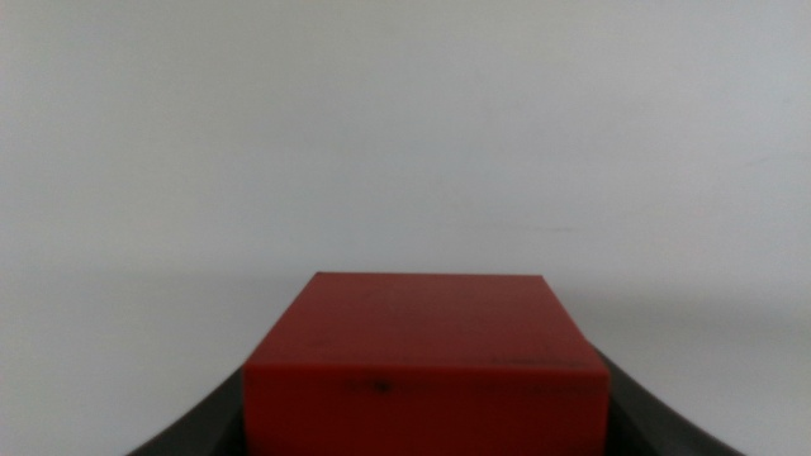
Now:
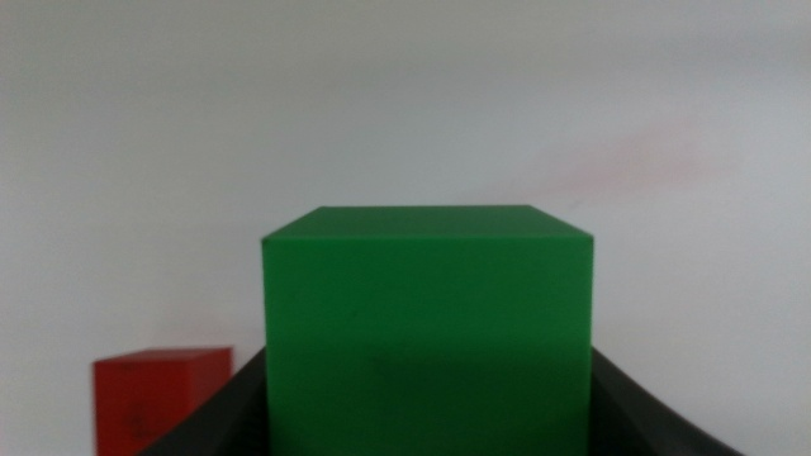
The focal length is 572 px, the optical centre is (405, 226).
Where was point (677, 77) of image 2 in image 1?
out of view
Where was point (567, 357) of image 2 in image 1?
on the gripper
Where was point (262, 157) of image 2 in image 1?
out of view
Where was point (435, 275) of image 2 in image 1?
moved
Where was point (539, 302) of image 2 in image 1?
moved
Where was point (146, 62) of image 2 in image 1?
out of view
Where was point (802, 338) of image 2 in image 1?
out of view
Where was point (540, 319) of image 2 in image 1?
moved
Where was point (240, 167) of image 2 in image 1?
out of view
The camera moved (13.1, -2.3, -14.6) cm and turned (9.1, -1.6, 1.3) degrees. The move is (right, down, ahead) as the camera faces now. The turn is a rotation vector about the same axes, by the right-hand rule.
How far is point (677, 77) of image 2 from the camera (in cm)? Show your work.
Same point in image 1: out of view, so can't triangulate
Depth ≈ 31.0 cm
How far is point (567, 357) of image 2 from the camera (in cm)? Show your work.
Same point in image 1: it moves with the camera, so can't triangulate
Depth ≈ 9.6 cm
